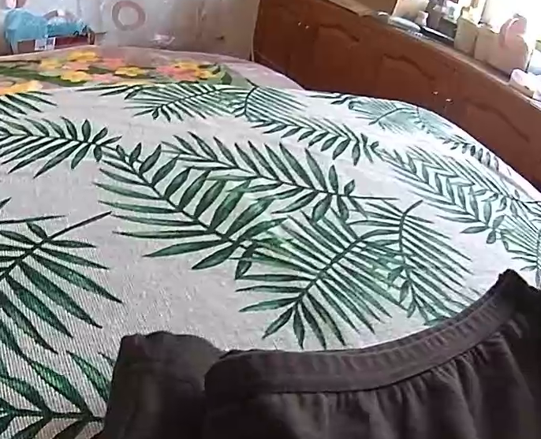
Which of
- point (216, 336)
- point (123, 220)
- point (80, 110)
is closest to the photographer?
point (216, 336)

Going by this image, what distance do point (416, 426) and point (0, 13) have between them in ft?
6.417

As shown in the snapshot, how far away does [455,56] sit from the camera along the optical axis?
1.449 metres

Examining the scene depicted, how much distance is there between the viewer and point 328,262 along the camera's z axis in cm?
22.4

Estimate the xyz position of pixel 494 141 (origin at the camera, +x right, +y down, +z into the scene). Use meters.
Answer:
(0.672, -0.263, 1.352)

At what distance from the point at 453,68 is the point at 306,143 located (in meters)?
1.316

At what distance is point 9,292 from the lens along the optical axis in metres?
0.158

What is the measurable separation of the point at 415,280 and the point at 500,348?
5.8 cm

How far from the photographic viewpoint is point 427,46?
149.4 centimetres

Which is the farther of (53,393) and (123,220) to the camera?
(123,220)

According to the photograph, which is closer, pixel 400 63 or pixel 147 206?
pixel 147 206

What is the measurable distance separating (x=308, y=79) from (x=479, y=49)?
2.294 feet

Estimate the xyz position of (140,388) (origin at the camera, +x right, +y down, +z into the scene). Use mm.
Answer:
(-35, 46, 125)

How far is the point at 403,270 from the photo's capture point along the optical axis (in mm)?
236

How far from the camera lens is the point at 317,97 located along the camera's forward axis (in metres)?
0.435

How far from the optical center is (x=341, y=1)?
1781mm

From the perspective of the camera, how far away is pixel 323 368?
0.139m

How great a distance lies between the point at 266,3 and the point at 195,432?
221.4cm

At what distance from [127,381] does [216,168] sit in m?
0.161

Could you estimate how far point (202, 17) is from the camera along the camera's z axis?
78.75 inches

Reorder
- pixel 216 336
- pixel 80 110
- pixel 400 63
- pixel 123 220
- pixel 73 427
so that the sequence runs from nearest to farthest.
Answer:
1. pixel 73 427
2. pixel 216 336
3. pixel 123 220
4. pixel 80 110
5. pixel 400 63

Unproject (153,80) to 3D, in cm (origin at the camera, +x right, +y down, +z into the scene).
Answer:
(-26.5, -34.6, 114.1)

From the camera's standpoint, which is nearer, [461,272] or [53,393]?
[53,393]
